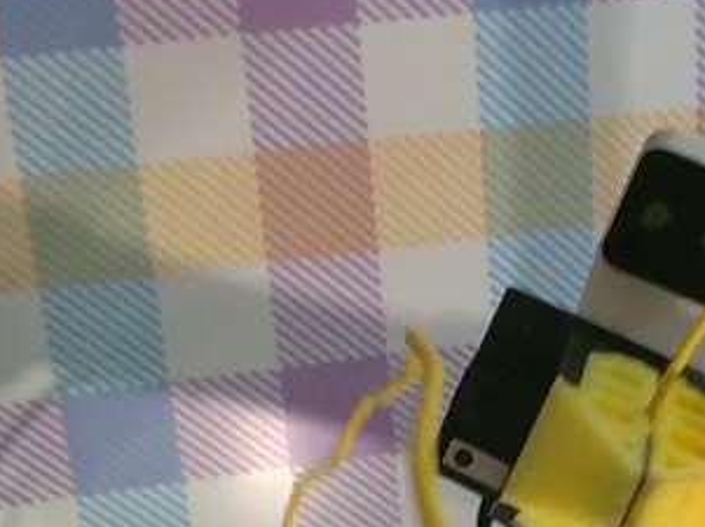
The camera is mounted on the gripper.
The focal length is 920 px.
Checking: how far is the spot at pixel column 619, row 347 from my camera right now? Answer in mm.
274 mm.
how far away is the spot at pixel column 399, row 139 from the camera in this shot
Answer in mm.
707 mm.
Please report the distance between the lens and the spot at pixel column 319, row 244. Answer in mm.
721 mm.
